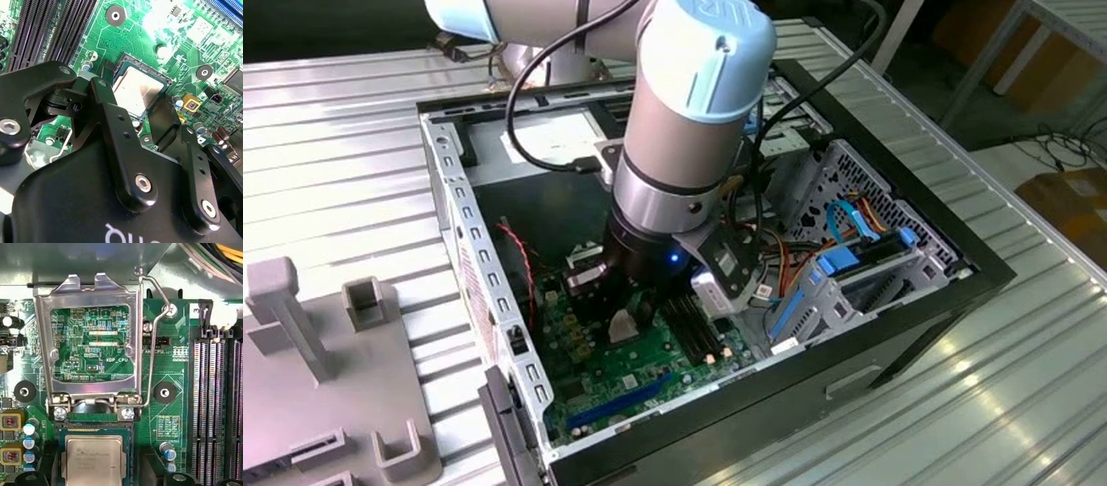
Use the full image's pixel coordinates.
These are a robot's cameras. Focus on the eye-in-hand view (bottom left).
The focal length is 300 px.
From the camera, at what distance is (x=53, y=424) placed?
0.157m

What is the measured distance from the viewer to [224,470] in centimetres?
16.7

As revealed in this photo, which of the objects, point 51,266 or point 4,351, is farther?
point 4,351

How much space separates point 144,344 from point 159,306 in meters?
0.022

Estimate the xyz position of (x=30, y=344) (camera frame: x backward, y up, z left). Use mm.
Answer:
(-153, 10, 48)

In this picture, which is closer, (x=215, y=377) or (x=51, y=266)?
(x=51, y=266)

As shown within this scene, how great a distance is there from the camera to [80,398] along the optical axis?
0.497 feet

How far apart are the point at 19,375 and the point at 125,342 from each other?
5.9 cm

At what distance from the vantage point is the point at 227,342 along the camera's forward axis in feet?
0.534

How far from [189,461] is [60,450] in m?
0.070

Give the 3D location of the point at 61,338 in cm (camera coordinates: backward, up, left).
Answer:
(-15.4, 1.4, 3.2)

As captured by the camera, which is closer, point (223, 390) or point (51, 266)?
point (51, 266)

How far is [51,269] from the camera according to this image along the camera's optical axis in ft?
0.409

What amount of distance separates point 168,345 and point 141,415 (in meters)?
0.039

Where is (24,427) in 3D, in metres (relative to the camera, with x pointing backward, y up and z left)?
(-0.150, -0.033, 0.051)

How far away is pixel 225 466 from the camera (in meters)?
0.166

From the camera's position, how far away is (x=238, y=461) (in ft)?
0.533

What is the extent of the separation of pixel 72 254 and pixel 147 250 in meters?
0.026

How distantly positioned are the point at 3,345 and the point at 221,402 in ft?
0.387

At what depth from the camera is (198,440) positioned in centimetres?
16.3

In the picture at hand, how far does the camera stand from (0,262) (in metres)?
0.112
